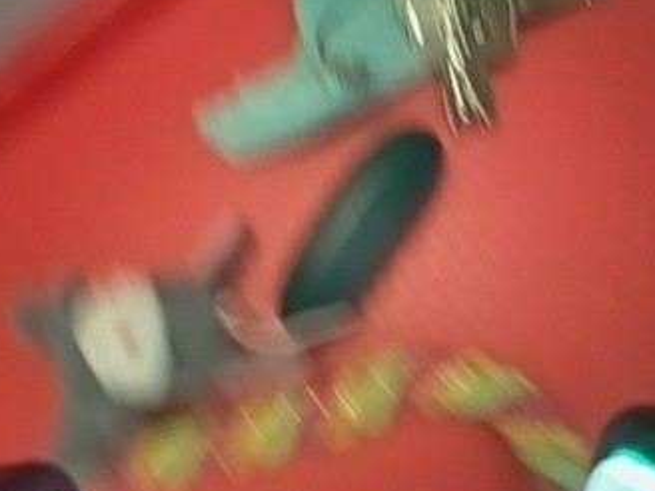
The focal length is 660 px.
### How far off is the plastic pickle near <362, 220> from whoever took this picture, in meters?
0.206 meters

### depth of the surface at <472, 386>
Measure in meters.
0.207 meters

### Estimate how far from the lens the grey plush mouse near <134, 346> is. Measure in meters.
0.200 meters

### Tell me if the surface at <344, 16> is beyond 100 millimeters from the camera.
yep

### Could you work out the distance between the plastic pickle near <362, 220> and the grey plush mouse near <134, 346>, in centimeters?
8.0 centimeters

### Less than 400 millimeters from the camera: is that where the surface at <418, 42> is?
yep

